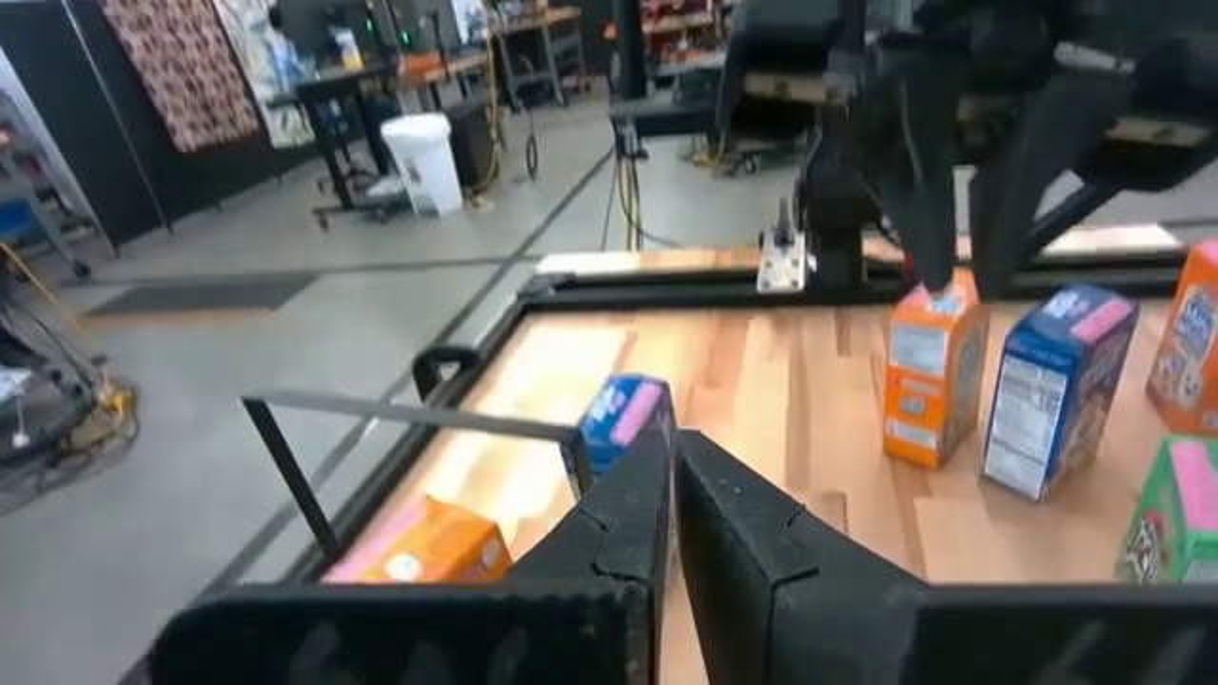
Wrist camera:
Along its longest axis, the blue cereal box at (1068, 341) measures 5 in.
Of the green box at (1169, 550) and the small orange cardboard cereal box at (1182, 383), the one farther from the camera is the small orange cardboard cereal box.
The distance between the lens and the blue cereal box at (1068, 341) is 14 in.
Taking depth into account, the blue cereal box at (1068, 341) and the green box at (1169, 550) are 5 in apart.
